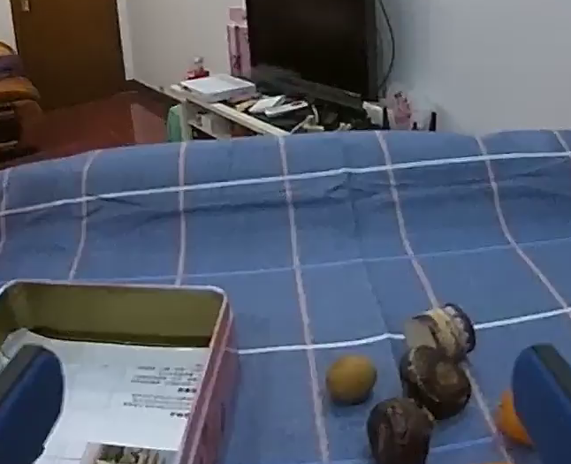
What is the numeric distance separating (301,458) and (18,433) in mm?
190

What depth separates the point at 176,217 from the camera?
17.71 inches

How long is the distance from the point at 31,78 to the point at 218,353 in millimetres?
4360

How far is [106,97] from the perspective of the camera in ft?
14.266

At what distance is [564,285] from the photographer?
0.360m

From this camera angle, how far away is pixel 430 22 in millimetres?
1536

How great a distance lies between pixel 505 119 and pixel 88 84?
12.234ft

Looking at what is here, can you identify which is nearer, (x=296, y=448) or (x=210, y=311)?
(x=296, y=448)

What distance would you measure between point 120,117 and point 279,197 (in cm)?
361.8

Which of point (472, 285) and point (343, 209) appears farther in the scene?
point (343, 209)

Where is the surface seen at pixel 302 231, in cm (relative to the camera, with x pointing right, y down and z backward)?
(1.4, -0.1, -43.9)

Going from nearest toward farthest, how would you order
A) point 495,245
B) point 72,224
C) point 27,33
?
point 495,245 < point 72,224 < point 27,33

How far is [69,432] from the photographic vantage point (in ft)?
0.872

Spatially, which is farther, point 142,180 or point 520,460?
point 142,180

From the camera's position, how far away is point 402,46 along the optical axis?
5.489ft

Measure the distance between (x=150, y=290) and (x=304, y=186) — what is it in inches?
7.30

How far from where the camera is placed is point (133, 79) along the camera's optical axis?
439.7 cm

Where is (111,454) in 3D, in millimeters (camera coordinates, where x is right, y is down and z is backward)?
(-89, 116, -253)

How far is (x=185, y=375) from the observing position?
306mm

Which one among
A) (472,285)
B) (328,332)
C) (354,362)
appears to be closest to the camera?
(354,362)

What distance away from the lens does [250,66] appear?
2.356m

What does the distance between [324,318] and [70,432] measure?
0.578 ft

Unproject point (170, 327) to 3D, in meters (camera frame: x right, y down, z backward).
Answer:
(-0.070, 0.059, -0.323)
